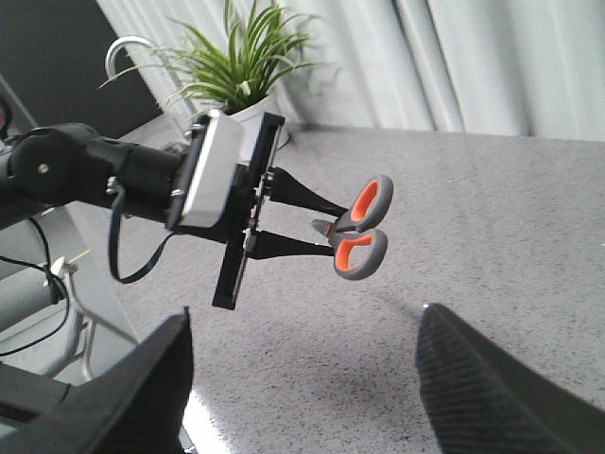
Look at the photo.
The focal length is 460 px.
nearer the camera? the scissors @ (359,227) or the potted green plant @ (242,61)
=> Comparing the scissors @ (359,227) and the potted green plant @ (242,61), the smaller distance from the camera belongs to the scissors.
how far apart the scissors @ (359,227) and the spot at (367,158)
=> A string stretched from the scissors @ (359,227) to the spot at (367,158) would measure 56.5 cm.
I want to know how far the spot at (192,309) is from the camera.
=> The spot at (192,309) lies at roughly 69.2 cm from the camera.
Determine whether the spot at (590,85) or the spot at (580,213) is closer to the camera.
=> Between the spot at (590,85) and the spot at (580,213), the one closer to the camera is the spot at (580,213).
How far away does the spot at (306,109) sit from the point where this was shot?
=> From the lens, the spot at (306,109) is about 119.3 cm away.
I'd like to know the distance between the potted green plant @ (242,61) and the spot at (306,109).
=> The vector from the potted green plant @ (242,61) to the spot at (306,109) has a length of 21.1 cm.
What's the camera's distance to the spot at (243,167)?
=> The spot at (243,167) is at a depth of 36.0 cm.
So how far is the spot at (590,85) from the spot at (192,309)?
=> The straight-line distance between the spot at (590,85) and the spot at (192,309) is 63.3 cm.
